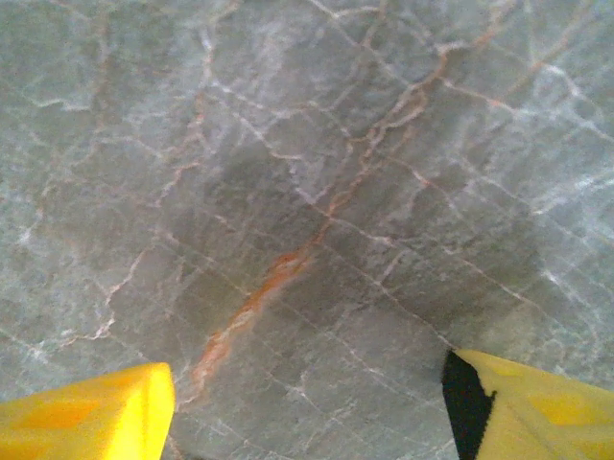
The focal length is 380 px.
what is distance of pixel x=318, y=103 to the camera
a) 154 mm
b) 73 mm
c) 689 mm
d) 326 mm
b
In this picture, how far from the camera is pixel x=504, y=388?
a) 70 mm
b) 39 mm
a
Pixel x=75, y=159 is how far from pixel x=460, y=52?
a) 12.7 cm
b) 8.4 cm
b
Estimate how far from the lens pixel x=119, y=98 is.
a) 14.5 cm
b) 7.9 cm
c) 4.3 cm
b
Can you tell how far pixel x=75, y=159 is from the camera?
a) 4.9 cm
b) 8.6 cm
b
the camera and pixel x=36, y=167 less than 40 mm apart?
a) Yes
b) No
b
